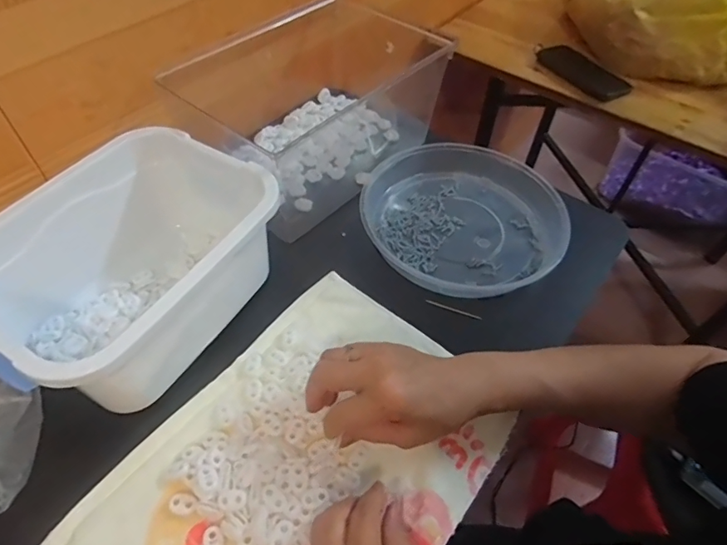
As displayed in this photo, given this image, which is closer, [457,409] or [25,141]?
[457,409]

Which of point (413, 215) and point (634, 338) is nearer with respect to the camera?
point (413, 215)

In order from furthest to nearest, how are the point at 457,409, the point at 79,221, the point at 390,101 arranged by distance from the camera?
the point at 390,101, the point at 79,221, the point at 457,409

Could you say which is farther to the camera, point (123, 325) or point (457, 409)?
point (123, 325)

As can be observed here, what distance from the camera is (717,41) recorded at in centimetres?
80.3

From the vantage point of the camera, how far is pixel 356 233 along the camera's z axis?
22.18 inches

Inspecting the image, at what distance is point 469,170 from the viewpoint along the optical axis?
2.072 ft

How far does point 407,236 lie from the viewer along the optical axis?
0.561 m

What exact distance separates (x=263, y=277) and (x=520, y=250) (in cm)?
30.3

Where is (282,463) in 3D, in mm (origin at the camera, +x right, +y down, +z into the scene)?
(-66, 155, 381)

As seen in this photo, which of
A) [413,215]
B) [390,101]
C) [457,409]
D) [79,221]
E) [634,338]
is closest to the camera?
[457,409]

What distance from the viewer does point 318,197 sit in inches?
23.53

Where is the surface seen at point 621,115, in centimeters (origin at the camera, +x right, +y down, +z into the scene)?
(42.6, -25.9, 78.1)

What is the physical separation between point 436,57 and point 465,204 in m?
0.184

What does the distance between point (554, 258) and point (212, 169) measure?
37.0cm

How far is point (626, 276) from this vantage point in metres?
1.514

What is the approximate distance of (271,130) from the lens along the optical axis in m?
0.654

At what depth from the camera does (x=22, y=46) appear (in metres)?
0.412

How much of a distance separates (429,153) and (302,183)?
0.572 feet

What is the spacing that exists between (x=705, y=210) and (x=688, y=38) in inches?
44.07

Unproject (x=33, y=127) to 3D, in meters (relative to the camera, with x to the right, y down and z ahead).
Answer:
(-0.320, -0.141, 0.454)

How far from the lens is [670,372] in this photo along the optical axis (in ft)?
1.257

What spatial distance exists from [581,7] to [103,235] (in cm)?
91.2
